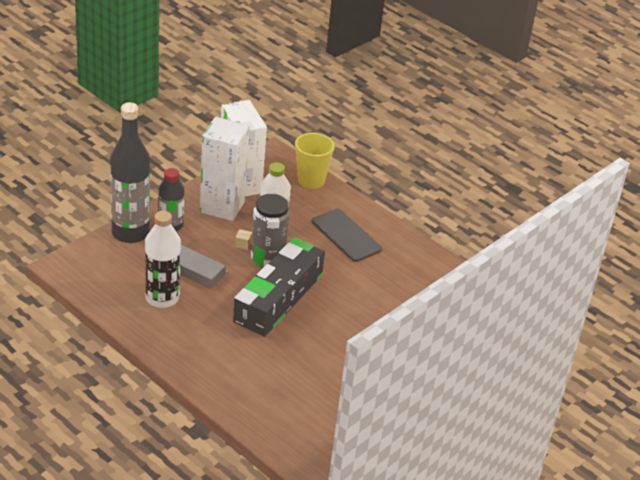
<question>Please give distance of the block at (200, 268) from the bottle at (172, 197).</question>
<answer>0.16 m</answer>
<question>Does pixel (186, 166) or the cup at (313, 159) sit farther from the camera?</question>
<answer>pixel (186, 166)</answer>
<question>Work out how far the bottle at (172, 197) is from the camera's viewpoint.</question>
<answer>2.69 m</answer>
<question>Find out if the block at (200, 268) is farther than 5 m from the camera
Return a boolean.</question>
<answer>false</answer>
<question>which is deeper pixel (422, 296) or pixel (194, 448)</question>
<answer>pixel (194, 448)</answer>
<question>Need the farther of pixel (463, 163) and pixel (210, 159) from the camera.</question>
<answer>pixel (463, 163)</answer>
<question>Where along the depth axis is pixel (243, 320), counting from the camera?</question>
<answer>2.54 m</answer>
